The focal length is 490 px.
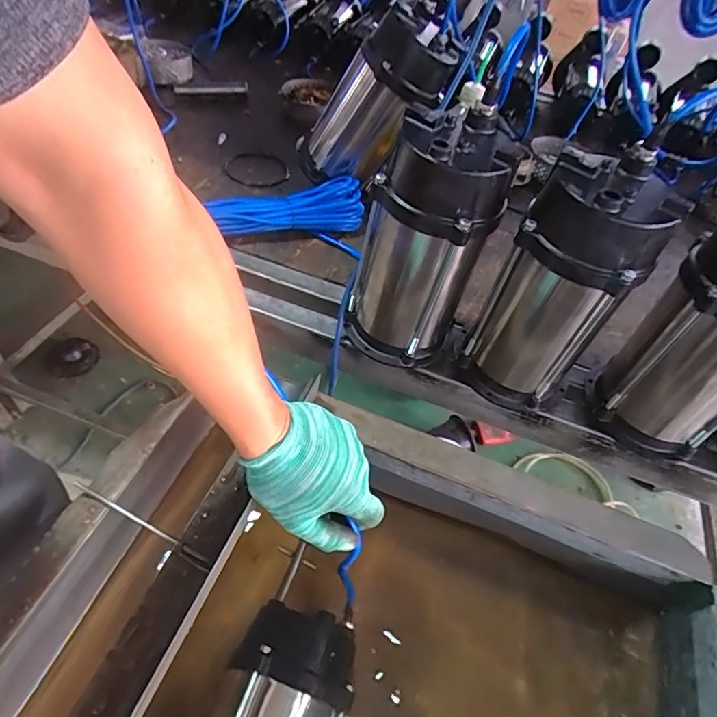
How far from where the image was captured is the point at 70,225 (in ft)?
0.825

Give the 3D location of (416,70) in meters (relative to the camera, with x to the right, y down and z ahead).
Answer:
(0.073, -0.363, 0.617)

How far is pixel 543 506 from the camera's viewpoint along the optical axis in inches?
19.09

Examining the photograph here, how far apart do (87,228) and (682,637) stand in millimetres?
616

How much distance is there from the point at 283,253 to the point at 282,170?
23.4 cm

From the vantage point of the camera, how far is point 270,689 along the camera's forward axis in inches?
17.60

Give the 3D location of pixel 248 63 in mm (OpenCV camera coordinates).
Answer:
(-235, -631, 1046)

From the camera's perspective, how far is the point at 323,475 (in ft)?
1.318

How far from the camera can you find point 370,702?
0.499m

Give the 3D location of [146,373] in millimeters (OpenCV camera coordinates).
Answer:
(-633, 46, 1462)

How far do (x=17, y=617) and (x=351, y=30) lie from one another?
48.56 inches

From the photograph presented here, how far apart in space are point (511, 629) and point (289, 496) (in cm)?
30.6

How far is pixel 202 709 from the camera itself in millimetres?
452

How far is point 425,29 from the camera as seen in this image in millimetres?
605

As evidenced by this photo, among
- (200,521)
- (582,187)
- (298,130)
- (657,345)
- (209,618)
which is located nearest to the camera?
(582,187)

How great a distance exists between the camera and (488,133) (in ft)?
1.485

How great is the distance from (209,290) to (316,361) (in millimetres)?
356

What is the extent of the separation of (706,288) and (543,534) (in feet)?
0.918

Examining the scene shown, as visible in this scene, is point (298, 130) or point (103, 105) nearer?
point (103, 105)

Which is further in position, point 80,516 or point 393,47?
point 393,47

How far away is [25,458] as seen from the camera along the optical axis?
1.798ft

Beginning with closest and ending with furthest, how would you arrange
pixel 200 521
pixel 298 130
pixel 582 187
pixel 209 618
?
pixel 582 187 → pixel 200 521 → pixel 209 618 → pixel 298 130

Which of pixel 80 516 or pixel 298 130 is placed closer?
pixel 80 516
